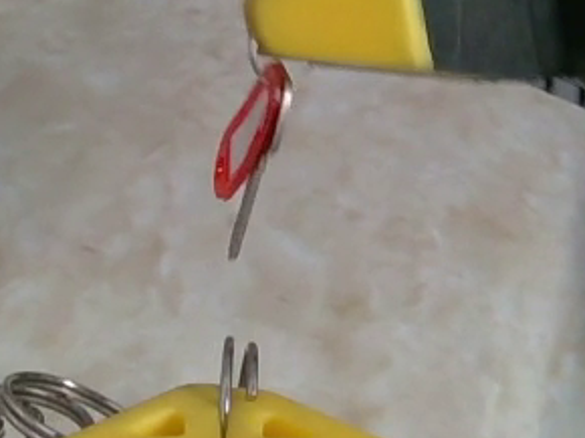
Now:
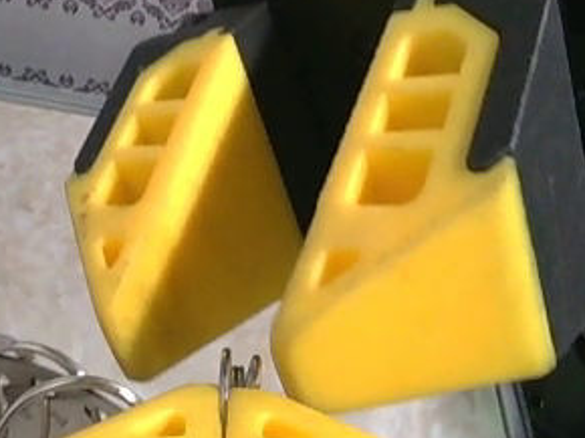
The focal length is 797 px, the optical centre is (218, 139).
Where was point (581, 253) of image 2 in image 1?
moved
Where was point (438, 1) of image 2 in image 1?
moved
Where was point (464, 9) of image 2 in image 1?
moved
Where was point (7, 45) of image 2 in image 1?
out of view
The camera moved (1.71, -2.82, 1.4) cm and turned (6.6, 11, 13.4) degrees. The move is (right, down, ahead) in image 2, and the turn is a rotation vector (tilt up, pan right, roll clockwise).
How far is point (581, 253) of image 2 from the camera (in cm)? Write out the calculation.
Match in image 1: it moved, so can't triangulate
Depth: about 12.3 cm
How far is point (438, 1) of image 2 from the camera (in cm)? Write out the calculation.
Match in image 1: it moved, so can't triangulate
Depth: about 12.7 cm
